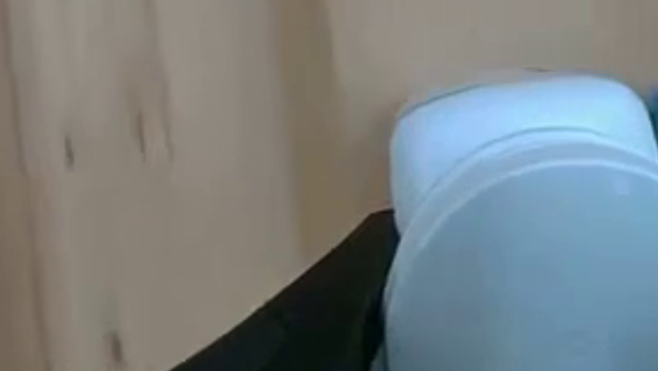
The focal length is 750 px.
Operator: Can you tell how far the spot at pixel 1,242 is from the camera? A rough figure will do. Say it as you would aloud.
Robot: three hundred seven millimetres
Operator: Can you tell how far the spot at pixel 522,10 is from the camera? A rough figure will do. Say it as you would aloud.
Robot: one hundred sixty-three millimetres
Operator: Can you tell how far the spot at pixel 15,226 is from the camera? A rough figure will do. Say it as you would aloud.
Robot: three hundred seven millimetres
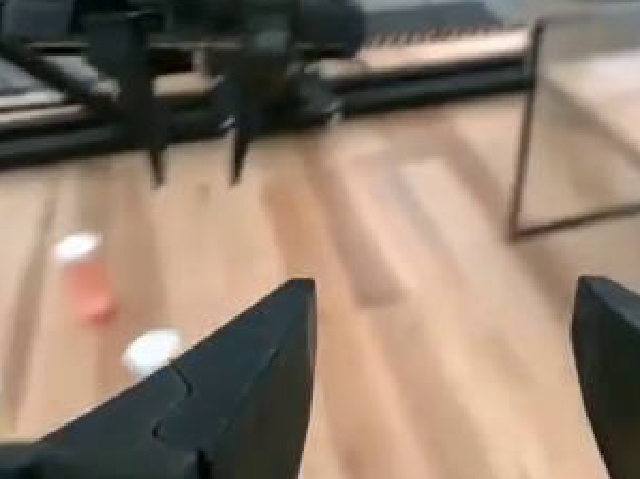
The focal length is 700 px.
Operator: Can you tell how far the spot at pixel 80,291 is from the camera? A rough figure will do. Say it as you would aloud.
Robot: five hundred one millimetres
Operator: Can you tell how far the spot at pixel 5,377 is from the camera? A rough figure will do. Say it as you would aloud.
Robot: four hundred eighty-three millimetres
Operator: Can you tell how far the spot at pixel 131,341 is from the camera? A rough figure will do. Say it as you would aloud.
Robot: five hundred millimetres
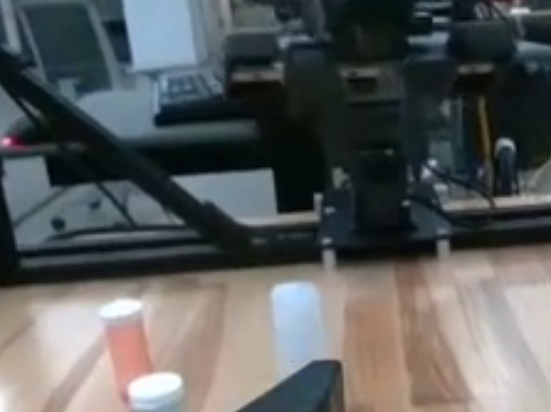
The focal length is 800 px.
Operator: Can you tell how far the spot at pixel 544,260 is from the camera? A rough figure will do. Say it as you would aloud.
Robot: seven hundred three millimetres
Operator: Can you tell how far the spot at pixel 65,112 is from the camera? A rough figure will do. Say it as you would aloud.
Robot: eight hundred eleven millimetres
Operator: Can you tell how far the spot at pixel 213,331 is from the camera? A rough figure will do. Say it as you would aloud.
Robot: six hundred forty-seven millimetres
